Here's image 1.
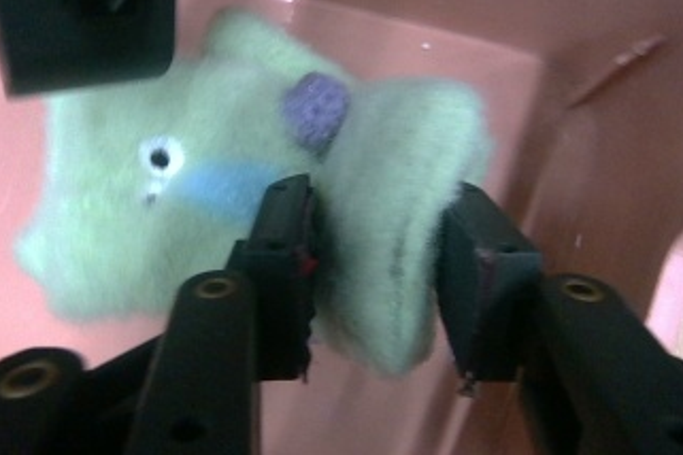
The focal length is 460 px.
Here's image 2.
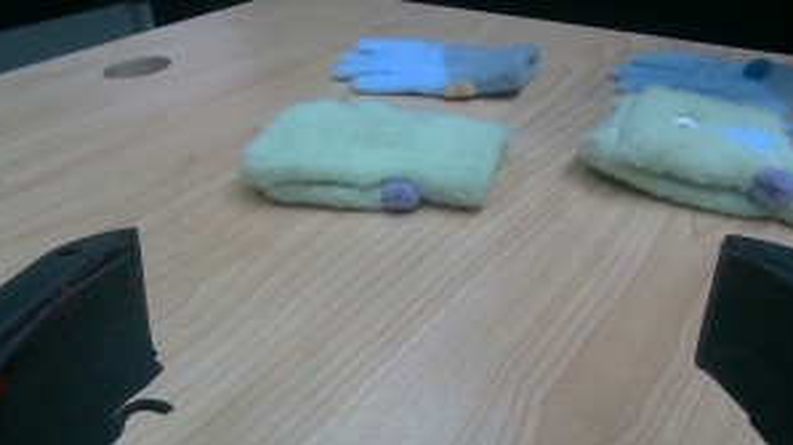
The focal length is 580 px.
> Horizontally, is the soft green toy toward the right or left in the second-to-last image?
left
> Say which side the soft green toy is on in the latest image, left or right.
right
